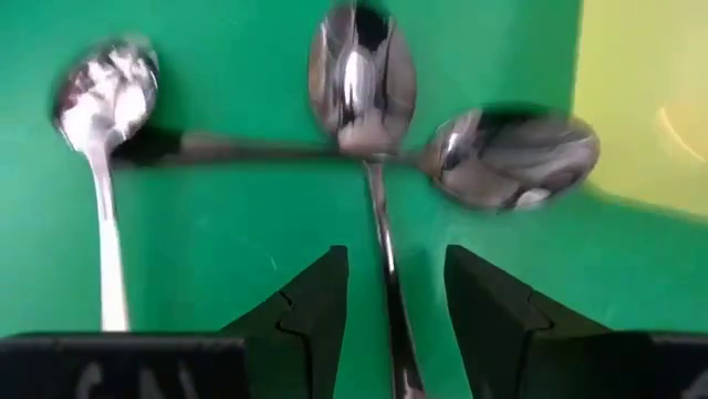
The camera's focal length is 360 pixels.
**Depth of the surface at (678, 112) from the viewer in cm?**
14.7 cm.

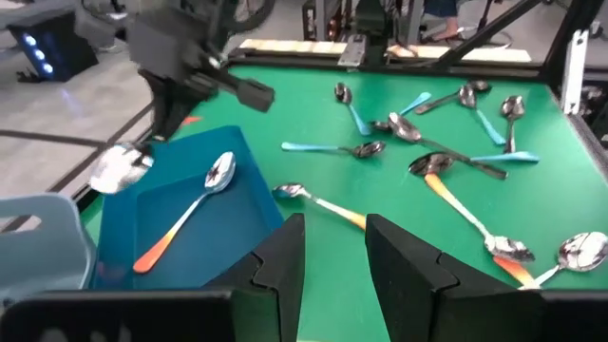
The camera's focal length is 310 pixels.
**Depth of the surface at (61, 229) from the viewer in cm?**
31.2 cm.

